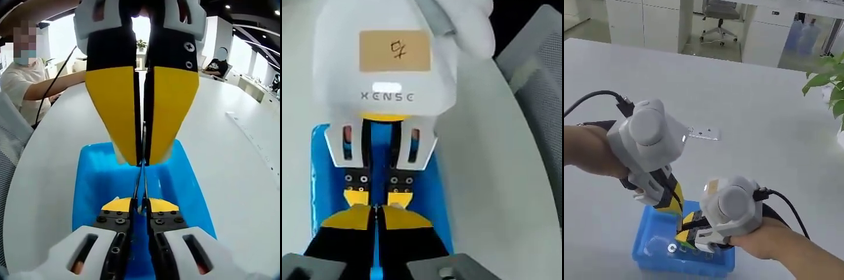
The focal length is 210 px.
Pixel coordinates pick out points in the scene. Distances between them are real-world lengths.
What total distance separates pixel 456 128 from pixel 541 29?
24.5 cm

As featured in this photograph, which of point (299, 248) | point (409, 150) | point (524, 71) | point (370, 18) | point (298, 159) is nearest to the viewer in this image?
point (370, 18)

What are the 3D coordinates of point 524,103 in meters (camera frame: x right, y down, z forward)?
(0.197, -0.061, 0.355)

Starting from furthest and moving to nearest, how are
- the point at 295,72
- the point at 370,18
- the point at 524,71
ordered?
1. the point at 524,71
2. the point at 295,72
3. the point at 370,18

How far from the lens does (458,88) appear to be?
0.319 metres

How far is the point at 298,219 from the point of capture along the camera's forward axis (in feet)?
0.633

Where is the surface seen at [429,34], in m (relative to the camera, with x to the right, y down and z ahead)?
(0.004, -0.038, 0.068)

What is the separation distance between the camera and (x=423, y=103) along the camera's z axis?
0.245ft

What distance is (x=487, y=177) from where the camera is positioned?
26.0 cm

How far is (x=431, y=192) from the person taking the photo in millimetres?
193

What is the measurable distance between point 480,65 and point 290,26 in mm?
412

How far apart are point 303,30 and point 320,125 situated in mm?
286

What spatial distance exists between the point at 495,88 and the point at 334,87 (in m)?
0.318

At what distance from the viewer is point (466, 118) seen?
0.295 m

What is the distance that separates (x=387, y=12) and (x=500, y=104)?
0.294 meters

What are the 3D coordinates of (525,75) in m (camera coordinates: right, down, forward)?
(0.203, -0.111, 0.347)

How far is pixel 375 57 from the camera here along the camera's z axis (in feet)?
0.213

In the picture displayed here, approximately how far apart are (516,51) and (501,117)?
14.4 centimetres

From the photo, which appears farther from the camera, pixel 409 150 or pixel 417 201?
pixel 417 201

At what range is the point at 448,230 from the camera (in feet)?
0.580

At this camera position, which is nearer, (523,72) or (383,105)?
(383,105)

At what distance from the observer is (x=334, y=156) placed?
0.147 m

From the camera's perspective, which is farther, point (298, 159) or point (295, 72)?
point (295, 72)
